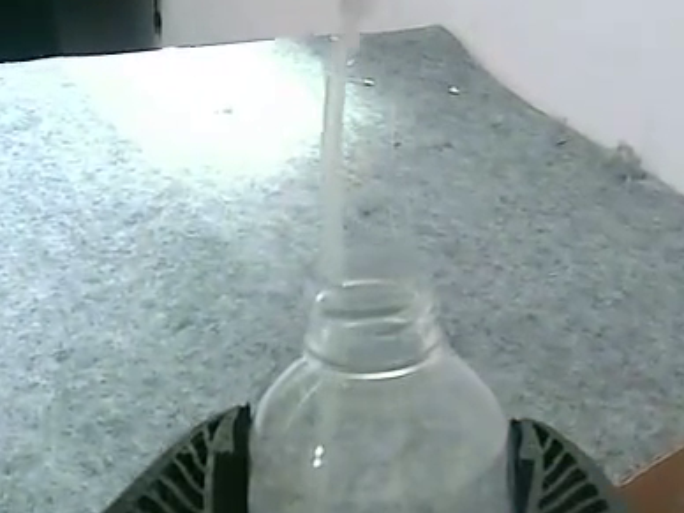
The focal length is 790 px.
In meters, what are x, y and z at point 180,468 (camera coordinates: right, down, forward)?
(-0.024, 0.031, 0.119)

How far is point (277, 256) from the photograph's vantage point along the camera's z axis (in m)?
0.380

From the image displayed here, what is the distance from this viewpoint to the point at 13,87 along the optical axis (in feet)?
1.619

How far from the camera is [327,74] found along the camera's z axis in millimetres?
546

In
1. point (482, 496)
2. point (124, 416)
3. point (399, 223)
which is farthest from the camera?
point (399, 223)

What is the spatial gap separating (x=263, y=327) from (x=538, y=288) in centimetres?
13.2

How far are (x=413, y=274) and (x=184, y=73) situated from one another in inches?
9.43

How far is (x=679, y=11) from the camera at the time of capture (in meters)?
0.475

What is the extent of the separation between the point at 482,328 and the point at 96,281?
0.561ft

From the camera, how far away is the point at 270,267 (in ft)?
1.224

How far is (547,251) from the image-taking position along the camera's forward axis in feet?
1.308

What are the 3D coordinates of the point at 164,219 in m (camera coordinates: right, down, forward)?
(-0.086, -0.018, 0.398)

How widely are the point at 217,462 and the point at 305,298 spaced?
9.26 inches

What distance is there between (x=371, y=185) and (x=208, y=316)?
0.437 ft

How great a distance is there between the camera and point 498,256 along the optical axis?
0.392 meters

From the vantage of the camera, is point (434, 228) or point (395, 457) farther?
point (434, 228)

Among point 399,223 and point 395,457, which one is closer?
point 395,457

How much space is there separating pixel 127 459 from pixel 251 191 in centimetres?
17.7

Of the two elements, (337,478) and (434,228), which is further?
(434,228)

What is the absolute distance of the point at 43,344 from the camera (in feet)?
1.068

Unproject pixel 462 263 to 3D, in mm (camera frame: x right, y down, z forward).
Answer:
(59, 3, 386)

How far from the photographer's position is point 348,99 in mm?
519

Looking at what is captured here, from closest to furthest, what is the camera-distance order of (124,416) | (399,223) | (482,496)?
(482,496) < (124,416) < (399,223)
